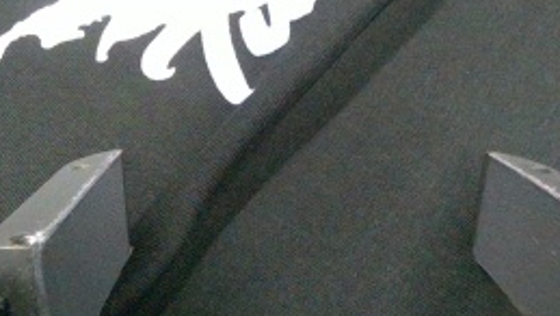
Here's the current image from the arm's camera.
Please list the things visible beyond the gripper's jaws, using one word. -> Fabric
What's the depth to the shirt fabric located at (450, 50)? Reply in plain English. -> The distance between the lens and the shirt fabric located at (450, 50) is 145 millimetres.
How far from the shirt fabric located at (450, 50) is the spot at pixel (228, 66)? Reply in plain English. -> Taking depth into account, the spot at pixel (228, 66) and the shirt fabric located at (450, 50) are 69 millimetres apart.
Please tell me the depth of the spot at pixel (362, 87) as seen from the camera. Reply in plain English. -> The spot at pixel (362, 87) is at a depth of 136 millimetres.
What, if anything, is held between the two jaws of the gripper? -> Nothing is held between them
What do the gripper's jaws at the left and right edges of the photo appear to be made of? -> The jaws appear to be made of dark metal or hard plastic.
